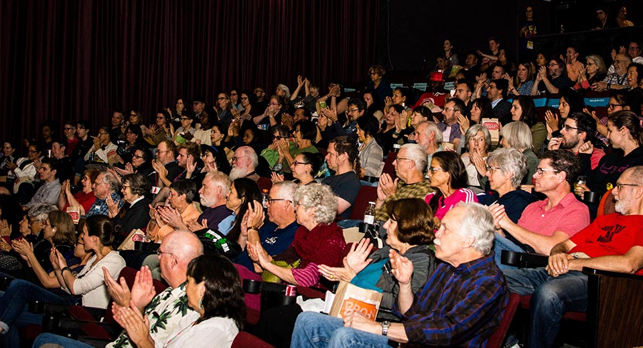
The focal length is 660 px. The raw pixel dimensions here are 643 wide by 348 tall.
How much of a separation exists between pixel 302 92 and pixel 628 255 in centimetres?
799

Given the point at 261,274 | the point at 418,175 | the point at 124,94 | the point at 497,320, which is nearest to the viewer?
the point at 497,320

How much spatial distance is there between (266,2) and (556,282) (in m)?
8.52

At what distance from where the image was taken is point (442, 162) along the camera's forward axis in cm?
388

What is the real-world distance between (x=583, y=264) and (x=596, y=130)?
202 cm

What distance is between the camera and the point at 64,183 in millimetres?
6223

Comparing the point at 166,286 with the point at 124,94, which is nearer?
the point at 166,286

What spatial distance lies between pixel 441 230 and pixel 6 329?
2.67m

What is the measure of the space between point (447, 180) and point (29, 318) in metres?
2.67

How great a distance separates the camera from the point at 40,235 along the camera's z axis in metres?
5.16

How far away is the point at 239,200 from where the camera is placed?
14.8 ft

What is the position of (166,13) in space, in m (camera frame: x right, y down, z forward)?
(-2.35, -2.44, 9.93)

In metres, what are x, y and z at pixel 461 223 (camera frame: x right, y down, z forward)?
(0.54, 0.19, 2.55)

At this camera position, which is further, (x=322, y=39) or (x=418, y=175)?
(x=322, y=39)

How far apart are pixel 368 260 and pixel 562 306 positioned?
861mm

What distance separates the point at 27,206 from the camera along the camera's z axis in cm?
707

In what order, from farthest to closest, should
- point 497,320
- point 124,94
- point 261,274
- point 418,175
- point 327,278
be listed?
point 124,94 > point 418,175 > point 261,274 > point 327,278 > point 497,320

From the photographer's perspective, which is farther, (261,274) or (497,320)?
(261,274)

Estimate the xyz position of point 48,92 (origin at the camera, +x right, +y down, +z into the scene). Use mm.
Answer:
(-3954, -1179, 9508)

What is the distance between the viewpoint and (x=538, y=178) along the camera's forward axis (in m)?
3.59

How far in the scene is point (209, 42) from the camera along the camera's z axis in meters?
10.3

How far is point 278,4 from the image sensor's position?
10.6 meters

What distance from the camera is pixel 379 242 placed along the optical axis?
11.5 feet
